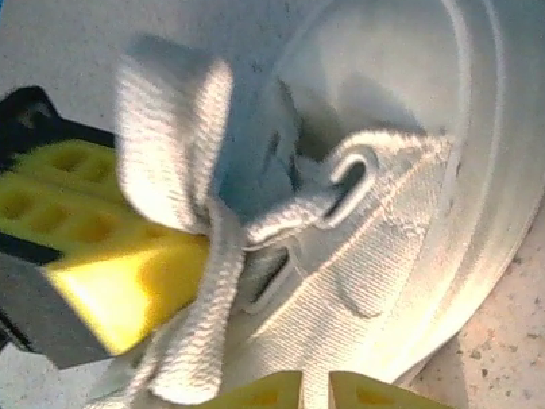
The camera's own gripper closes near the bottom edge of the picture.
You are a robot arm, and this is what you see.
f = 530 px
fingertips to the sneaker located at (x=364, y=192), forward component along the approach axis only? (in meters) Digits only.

0.054

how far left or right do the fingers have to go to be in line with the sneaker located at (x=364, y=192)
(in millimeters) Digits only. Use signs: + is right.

13

